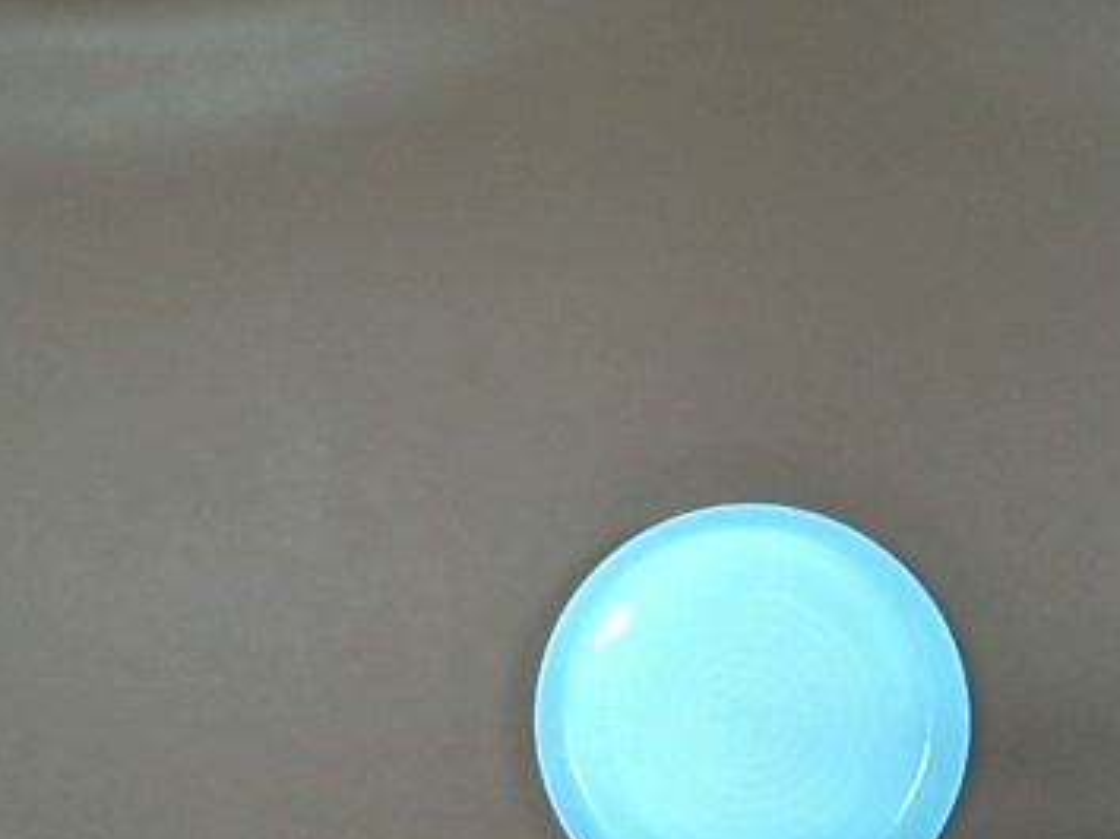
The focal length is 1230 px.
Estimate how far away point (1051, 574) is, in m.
0.54
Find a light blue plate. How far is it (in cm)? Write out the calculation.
Position in the image: (754, 685)
Opposite edges: (536, 720), (969, 720)
Size in pixels = 969 − 536 = 433 px
Physical size ≈ 18.7 cm
Depth = focal length × physical size ÷ size in pixels = 1230 × 18.7 ÷ 433 = 53.1 cm
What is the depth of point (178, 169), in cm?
58.0
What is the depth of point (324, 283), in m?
0.57
